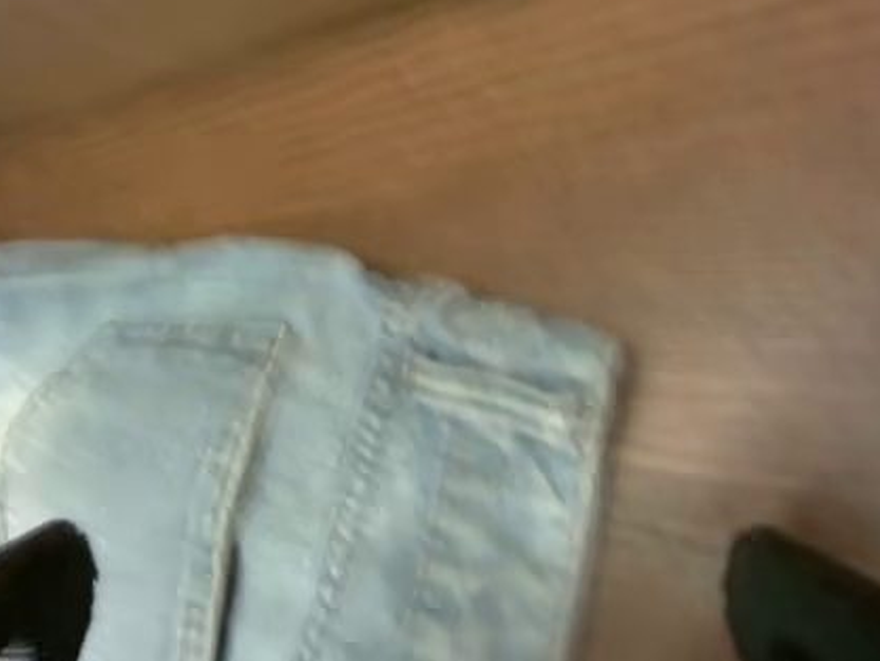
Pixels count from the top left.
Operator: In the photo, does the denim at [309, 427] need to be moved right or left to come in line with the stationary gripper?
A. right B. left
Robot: A.
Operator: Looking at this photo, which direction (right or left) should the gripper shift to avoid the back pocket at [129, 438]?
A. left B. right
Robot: B.
